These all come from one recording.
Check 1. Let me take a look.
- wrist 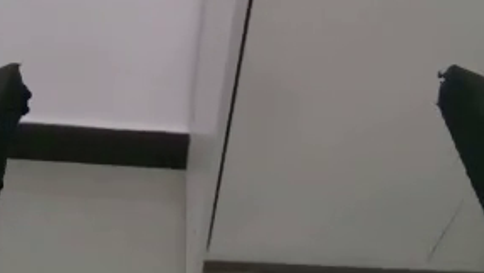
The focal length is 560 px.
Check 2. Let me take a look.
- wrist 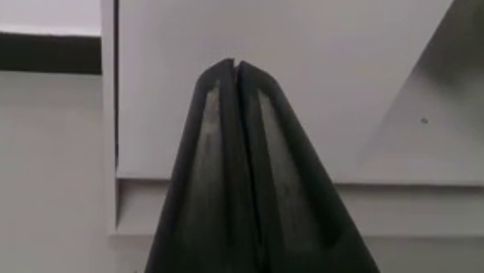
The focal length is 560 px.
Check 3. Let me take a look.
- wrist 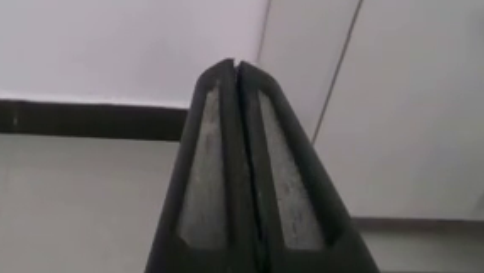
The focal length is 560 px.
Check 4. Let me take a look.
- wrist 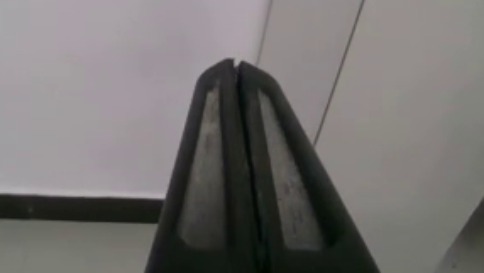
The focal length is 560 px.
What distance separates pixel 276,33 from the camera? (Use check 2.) About 45.6 cm.
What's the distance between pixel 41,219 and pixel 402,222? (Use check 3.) Around 61.4 cm, point to point.
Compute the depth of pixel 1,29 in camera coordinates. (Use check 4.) 85.8 cm, roughly.
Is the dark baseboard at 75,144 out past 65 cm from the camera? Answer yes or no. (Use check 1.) yes
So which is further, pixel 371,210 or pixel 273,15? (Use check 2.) pixel 371,210
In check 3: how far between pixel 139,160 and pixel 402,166 Around 46.2 cm.
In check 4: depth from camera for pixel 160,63 The camera is 95.0 cm from pixel 160,63.
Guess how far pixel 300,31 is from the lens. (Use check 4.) Somewhere near 74.9 cm.
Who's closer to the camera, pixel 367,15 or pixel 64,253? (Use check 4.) Pixel 367,15 is closer.
